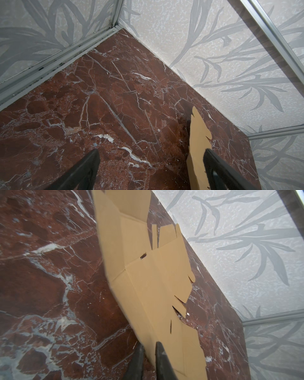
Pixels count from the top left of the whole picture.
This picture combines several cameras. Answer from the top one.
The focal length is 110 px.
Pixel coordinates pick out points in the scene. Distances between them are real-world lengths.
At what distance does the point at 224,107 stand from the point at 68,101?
86.2 cm

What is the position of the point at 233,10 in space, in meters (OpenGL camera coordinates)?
(0.326, 0.310, -0.421)

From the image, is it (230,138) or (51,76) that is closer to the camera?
(51,76)

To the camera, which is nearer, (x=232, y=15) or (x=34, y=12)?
(x=34, y=12)

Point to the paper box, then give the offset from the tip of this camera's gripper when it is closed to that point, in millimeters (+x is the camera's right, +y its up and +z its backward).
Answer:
(197, 134), offset (205, -117, -383)

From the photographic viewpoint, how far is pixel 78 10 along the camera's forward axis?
36.0 cm

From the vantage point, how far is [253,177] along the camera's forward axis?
618 mm

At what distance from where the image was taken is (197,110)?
575 mm

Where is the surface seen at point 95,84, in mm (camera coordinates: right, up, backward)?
(-186, 29, -356)

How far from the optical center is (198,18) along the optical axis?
0.47 meters

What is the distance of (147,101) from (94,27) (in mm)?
397

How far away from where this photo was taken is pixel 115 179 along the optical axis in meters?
0.28

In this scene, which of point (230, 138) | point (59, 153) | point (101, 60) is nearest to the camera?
point (59, 153)

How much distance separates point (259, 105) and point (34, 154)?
1.00m

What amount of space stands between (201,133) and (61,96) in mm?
553

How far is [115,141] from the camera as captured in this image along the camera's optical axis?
31.7 centimetres

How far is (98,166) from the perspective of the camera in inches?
3.75

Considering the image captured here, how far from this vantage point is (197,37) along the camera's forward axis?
52.2cm
